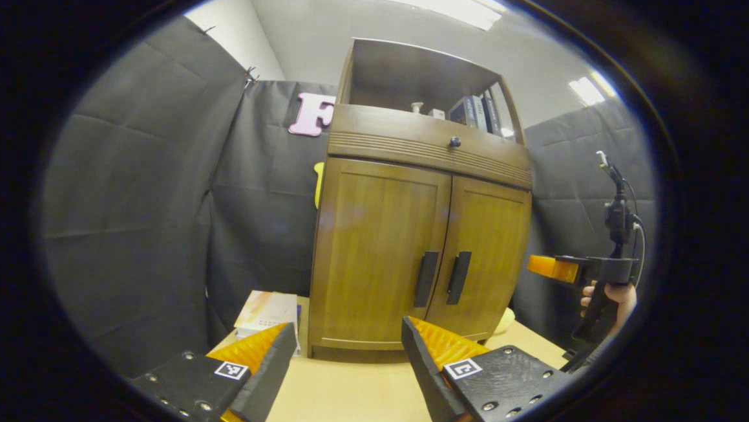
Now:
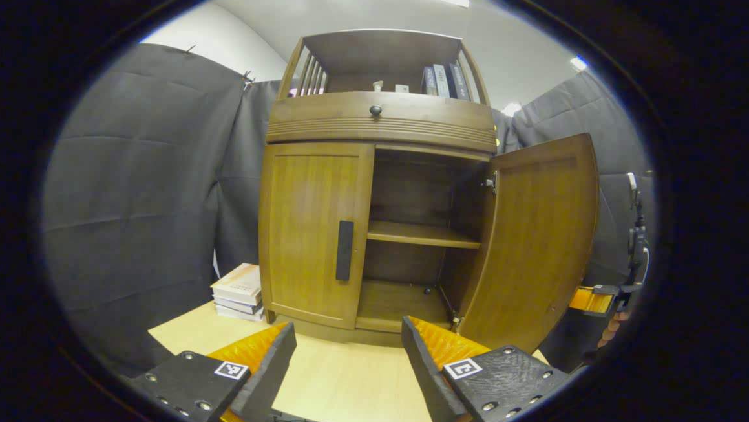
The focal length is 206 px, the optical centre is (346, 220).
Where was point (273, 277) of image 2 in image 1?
[328, 310]
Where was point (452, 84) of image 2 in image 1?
[488, 118]
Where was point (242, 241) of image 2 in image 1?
[239, 262]
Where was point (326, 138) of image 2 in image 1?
[405, 162]
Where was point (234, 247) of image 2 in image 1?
[228, 269]
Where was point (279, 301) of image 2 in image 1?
[333, 335]
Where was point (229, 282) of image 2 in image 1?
[253, 318]
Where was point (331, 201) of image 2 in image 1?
[408, 230]
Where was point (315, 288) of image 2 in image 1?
[379, 318]
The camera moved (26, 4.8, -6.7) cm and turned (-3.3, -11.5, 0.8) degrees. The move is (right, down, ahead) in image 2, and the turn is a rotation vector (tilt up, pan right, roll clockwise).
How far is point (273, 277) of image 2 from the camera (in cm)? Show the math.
Match in image 1: (328, 310)
Lens distortion: too large to triangulate
Estimated depth ~ 54.1 cm
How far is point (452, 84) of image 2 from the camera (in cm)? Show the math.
Match in image 1: (488, 118)
Lens distortion: too large to triangulate
Estimated depth ~ 46.2 cm
